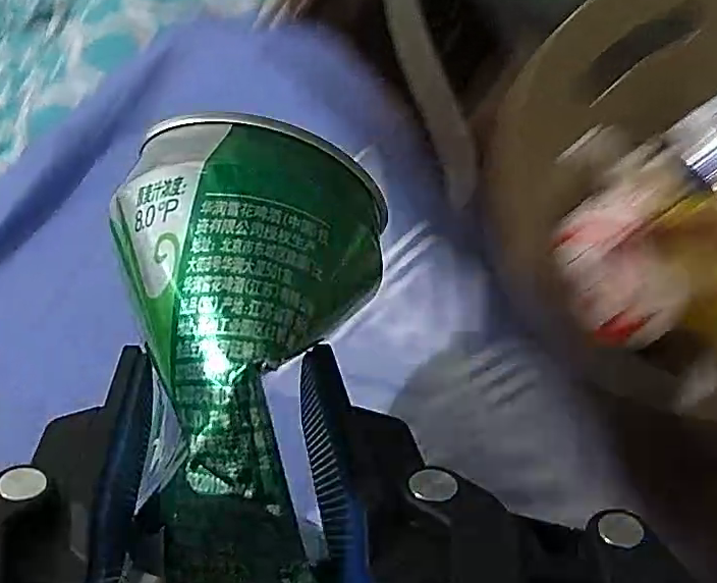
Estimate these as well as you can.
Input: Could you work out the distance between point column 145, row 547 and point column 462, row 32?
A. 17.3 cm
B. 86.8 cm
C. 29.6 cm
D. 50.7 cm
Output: D
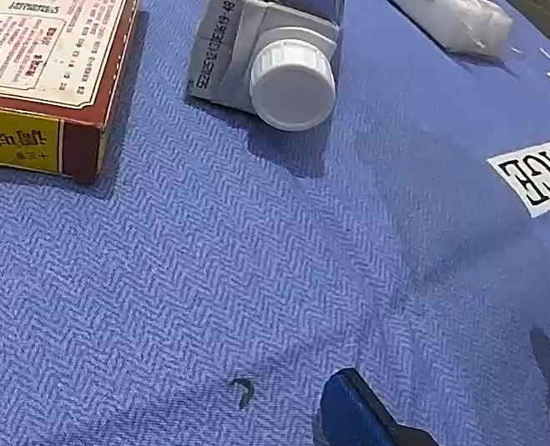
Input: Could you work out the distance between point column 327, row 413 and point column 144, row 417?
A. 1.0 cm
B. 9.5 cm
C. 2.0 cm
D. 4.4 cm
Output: D
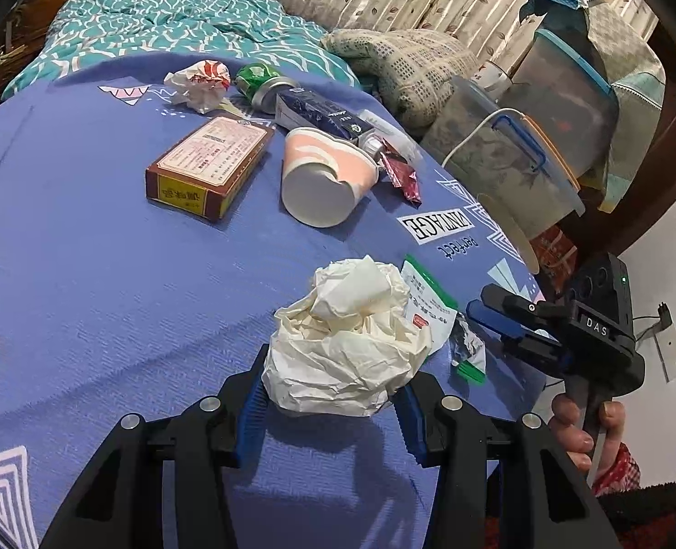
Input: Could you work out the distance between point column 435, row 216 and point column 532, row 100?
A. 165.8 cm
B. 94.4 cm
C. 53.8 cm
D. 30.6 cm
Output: C
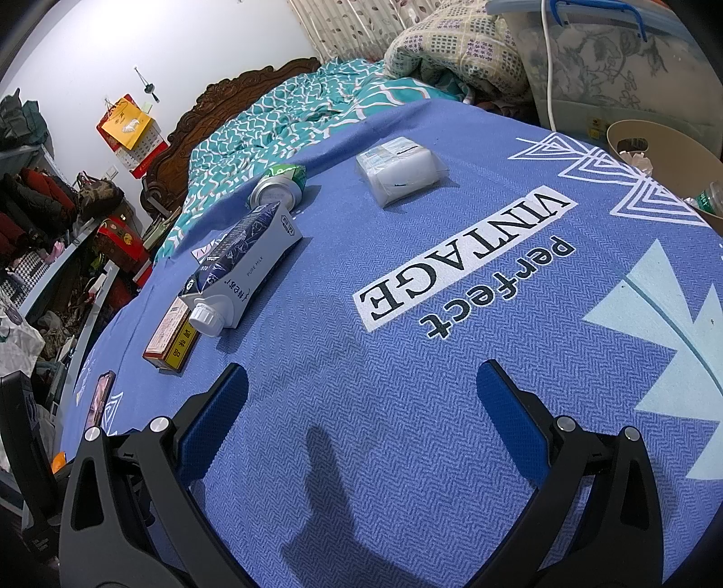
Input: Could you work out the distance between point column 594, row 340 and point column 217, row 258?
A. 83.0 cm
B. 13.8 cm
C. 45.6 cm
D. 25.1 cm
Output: D
